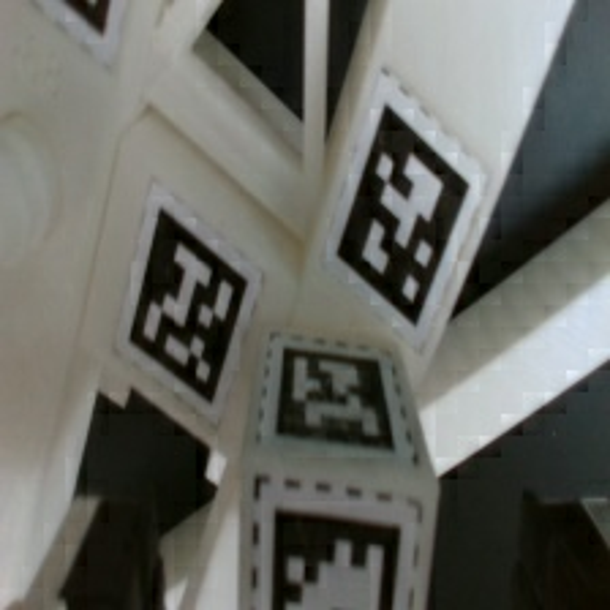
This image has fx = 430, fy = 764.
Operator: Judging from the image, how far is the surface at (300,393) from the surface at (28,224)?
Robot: 5.5 cm
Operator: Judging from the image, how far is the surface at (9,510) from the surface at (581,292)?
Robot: 19.7 cm
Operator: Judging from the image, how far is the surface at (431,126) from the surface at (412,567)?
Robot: 4.7 cm
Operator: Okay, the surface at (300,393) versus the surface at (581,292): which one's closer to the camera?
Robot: the surface at (300,393)
